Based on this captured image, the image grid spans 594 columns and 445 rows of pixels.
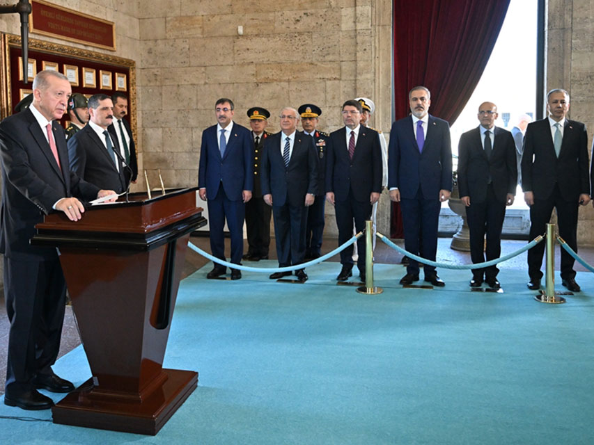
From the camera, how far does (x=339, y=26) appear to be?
8.38 m

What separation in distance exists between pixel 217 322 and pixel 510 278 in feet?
9.61

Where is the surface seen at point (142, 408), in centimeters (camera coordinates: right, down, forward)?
(-69, 83, 301)

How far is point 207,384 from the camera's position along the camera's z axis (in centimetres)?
357

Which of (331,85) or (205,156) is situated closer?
(205,156)

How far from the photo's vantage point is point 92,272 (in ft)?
9.44

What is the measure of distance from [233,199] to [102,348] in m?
3.43

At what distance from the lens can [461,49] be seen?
8465mm

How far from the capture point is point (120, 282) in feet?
9.42

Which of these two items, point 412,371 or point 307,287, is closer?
point 412,371

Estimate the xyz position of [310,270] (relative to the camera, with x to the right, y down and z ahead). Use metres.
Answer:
(0.14, 0.47, 6.79)

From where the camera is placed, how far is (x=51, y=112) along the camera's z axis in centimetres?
310

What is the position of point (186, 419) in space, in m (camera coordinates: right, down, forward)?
(-0.51, 0.91, 3.12)

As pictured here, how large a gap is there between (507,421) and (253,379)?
4.23 feet

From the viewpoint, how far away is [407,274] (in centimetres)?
612

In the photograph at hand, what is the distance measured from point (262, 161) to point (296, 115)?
0.53 meters

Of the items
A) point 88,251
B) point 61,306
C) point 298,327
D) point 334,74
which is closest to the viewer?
point 88,251

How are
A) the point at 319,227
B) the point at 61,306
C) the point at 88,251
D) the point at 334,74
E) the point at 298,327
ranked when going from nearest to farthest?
the point at 88,251 → the point at 61,306 → the point at 298,327 → the point at 319,227 → the point at 334,74

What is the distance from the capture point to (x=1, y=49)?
19.2 ft

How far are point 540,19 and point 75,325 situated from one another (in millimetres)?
6635

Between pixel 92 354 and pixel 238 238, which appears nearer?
pixel 92 354

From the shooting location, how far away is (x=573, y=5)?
7.87 metres

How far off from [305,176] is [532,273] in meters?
2.13
